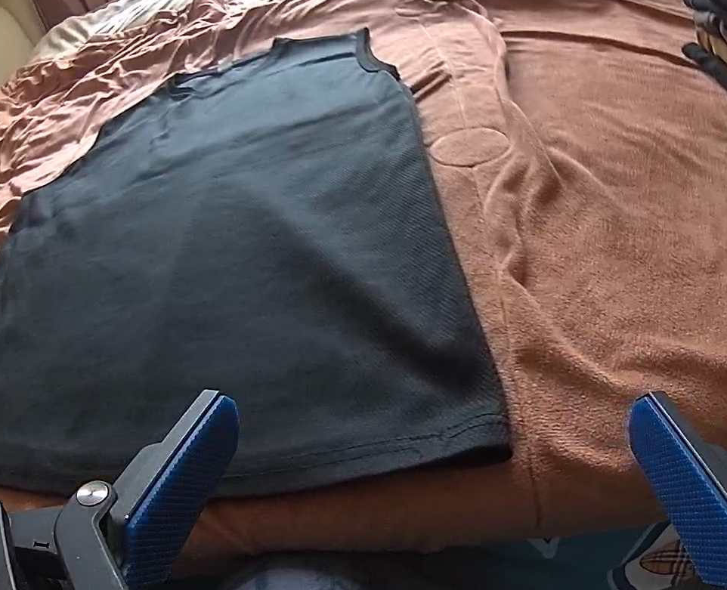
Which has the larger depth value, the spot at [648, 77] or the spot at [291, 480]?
The spot at [648, 77]
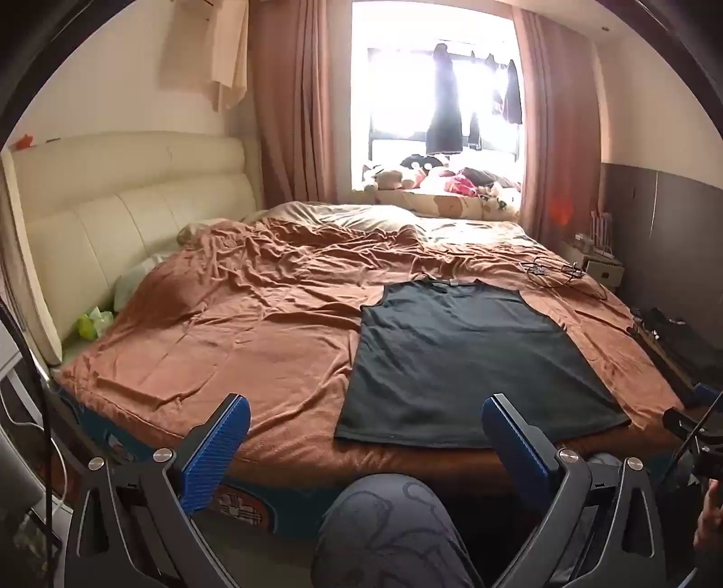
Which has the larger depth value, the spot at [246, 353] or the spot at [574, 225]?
The spot at [574, 225]
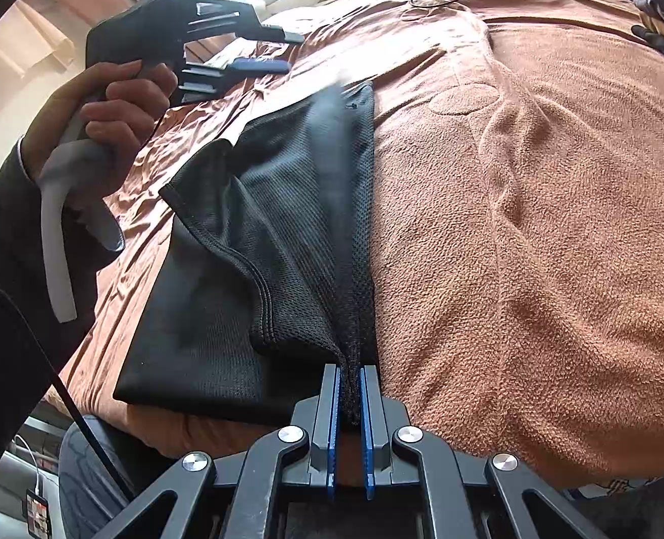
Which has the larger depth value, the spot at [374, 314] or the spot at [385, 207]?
The spot at [385, 207]
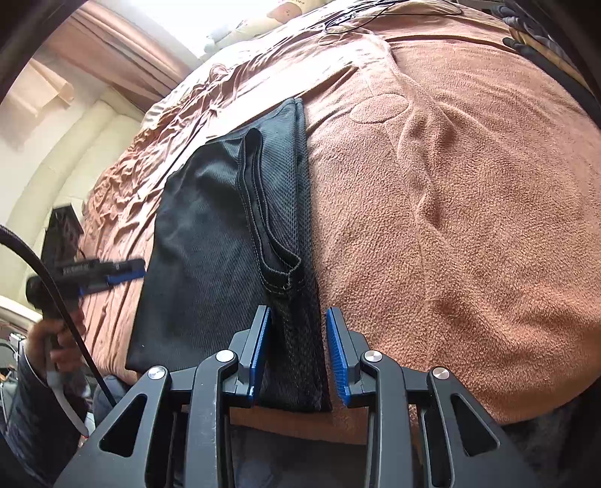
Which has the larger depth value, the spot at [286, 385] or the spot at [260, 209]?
The spot at [260, 209]
